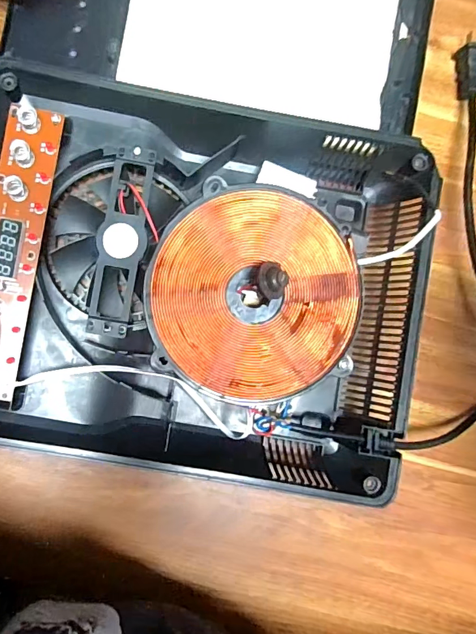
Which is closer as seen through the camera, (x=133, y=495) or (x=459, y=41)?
(x=133, y=495)

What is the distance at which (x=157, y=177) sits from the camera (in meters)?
0.342

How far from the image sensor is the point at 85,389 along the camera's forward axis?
1.037ft

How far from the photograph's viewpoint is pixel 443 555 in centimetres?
41.1

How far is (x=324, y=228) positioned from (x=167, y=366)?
0.501 ft

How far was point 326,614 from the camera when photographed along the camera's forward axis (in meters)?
0.380

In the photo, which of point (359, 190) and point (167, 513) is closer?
point (167, 513)

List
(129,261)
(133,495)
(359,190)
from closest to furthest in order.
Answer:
(129,261), (133,495), (359,190)

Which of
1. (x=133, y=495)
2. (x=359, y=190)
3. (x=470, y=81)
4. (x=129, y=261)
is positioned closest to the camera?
(x=129, y=261)

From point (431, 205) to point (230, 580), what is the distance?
13.17 inches

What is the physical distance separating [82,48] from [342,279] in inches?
11.20

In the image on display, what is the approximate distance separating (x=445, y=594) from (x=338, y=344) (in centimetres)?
24.9

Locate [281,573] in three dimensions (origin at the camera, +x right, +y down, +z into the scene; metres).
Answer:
(0.031, 0.219, 0.374)

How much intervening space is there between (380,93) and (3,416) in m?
0.412

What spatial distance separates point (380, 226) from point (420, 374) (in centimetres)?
13.3

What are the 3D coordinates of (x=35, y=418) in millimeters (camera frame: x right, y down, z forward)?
(-156, 79, 304)

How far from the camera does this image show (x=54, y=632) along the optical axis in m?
0.209

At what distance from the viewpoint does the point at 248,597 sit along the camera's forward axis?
36.7cm

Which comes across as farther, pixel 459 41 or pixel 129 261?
pixel 459 41

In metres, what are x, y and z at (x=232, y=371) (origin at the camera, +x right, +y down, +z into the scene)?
(-0.008, 0.042, 0.329)

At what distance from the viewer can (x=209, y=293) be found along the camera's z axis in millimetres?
320

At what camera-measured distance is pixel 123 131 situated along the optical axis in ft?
1.078

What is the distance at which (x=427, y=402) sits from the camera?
0.414m
